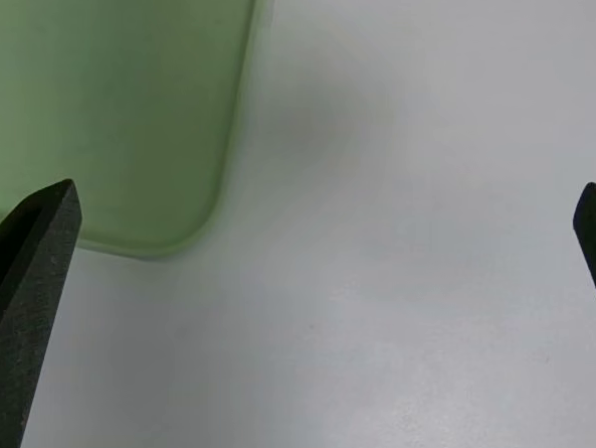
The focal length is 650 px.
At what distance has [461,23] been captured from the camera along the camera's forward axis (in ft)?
0.96

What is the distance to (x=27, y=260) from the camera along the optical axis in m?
0.10

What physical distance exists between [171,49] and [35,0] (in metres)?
0.07

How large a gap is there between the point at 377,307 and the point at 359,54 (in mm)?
113

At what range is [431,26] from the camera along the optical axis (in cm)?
29.4

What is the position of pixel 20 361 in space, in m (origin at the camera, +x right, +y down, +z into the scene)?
(-0.041, 0.021, 0.095)

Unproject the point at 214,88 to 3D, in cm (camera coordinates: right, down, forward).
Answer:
(-3.8, -6.1, 29.4)

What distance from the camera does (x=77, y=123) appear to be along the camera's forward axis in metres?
0.29

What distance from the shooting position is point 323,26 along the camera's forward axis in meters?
0.29

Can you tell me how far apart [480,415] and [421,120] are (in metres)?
0.13

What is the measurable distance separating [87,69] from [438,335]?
19.9 cm

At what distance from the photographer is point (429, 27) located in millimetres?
294

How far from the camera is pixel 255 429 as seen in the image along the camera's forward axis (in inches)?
11.62

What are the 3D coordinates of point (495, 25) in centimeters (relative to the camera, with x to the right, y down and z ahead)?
(8.7, -8.8, 29.4)

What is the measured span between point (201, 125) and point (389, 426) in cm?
16.0

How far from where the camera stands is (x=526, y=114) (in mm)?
294

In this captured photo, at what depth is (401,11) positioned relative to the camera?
294 mm

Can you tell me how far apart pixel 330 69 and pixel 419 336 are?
12.6 cm
